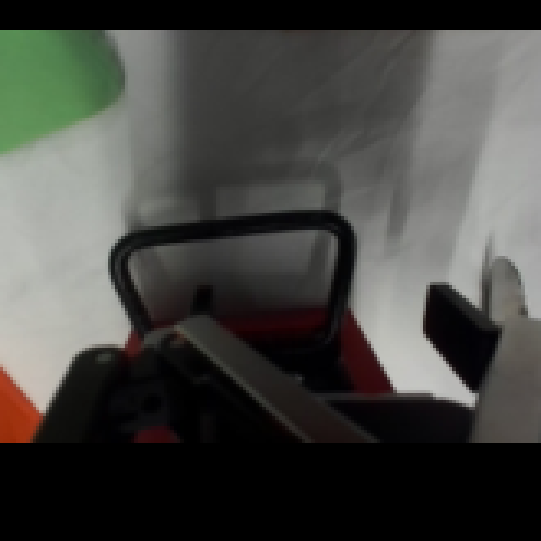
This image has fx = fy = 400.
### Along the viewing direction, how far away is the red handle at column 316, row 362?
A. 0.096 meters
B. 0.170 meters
B

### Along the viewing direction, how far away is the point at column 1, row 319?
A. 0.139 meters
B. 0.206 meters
B

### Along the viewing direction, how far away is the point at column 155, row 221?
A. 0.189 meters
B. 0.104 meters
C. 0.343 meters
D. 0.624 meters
A

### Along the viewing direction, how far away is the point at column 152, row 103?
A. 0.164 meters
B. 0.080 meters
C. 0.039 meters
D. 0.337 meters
A

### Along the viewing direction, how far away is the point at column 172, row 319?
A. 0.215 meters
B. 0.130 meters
A

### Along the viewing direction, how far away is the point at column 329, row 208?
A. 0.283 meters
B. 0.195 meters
B

